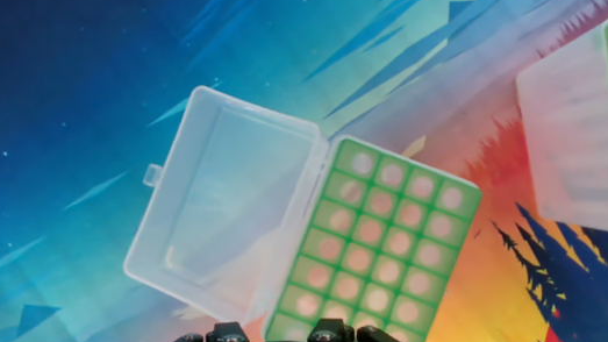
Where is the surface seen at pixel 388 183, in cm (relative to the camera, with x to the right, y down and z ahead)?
(4.7, 0.7, 29.3)

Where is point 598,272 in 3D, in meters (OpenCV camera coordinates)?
(0.238, 0.083, 0.434)

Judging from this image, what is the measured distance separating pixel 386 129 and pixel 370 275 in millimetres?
169

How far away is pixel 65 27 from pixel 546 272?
1.428 feet

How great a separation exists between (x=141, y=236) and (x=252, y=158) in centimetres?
12.7

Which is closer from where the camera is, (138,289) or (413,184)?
(413,184)

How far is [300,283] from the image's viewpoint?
287mm

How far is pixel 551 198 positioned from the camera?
0.408m

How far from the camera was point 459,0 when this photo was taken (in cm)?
43.6

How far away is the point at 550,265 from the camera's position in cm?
43.2

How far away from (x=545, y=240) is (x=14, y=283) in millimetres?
429

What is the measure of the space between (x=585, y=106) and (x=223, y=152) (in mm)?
257

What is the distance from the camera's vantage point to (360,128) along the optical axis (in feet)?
1.408

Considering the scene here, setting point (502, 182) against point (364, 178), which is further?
point (502, 182)

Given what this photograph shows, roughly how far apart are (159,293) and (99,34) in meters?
0.214

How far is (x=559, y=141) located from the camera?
0.381m

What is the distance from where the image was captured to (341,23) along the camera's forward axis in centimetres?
43.1

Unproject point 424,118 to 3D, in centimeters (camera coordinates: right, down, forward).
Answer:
(9.8, -4.3, 43.2)

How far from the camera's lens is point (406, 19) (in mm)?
434

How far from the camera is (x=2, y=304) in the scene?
16.07 inches

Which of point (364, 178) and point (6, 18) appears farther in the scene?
point (6, 18)
